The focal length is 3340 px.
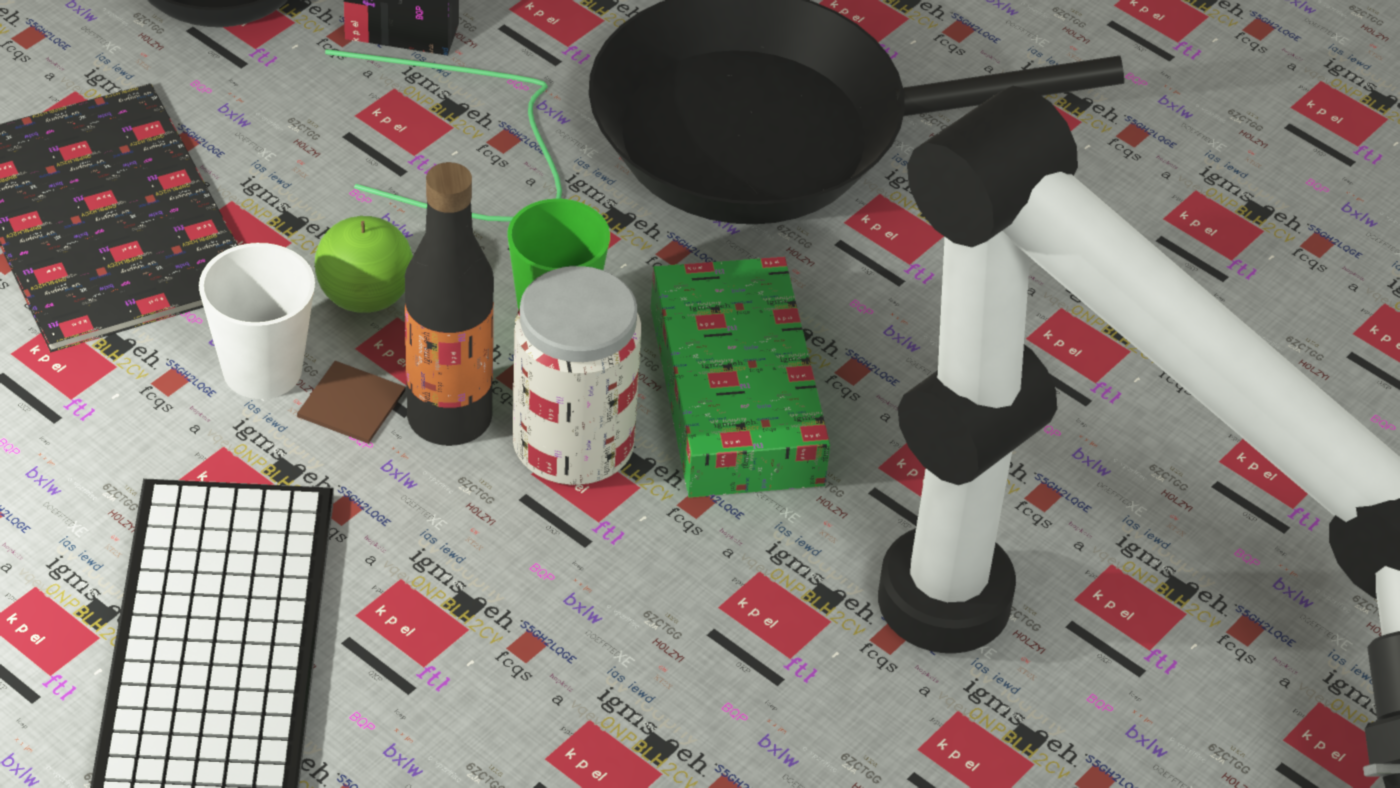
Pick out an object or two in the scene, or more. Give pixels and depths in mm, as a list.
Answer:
- jar (576, 375): 2226 mm
- book (105, 217): 2452 mm

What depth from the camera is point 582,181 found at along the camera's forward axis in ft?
8.261

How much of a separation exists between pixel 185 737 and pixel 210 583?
0.415 ft

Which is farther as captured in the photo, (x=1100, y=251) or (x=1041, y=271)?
(x=1041, y=271)

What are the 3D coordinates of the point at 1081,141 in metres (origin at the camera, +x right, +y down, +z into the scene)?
(0.294, -0.195, 2.577)

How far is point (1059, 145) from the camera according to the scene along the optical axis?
1.962 meters

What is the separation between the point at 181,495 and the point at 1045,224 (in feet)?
2.151

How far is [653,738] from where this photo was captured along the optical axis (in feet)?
7.131

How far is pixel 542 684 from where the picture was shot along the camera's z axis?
7.212ft

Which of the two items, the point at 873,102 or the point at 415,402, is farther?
the point at 873,102

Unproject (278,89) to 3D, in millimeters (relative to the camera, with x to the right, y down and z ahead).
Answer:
(-324, -234, 2568)

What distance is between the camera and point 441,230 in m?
2.198

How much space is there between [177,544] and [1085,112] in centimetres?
80.9

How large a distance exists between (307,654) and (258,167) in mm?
475

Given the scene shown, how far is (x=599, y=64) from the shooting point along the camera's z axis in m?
2.543

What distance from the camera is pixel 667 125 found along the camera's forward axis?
100.72 inches

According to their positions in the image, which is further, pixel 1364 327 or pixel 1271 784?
pixel 1364 327

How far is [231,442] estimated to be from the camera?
91.53 inches
